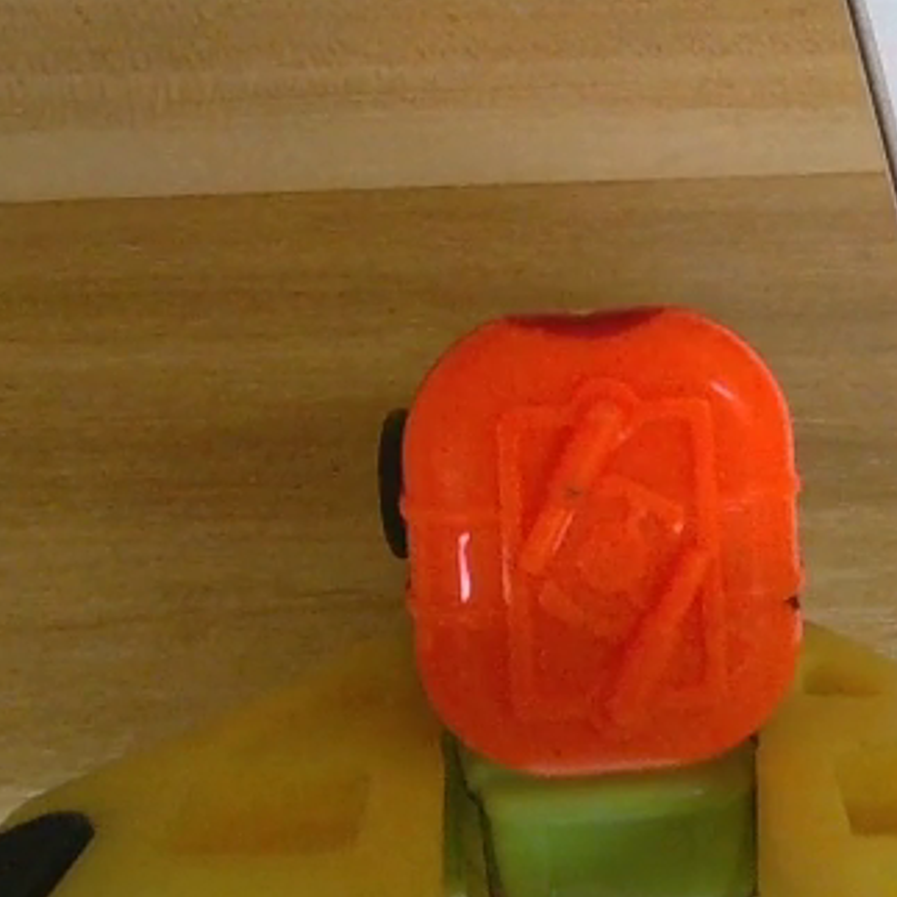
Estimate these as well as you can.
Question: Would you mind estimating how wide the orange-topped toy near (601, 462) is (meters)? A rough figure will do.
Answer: 0.02 meters.

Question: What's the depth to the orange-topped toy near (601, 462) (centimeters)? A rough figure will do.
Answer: 6 centimeters.

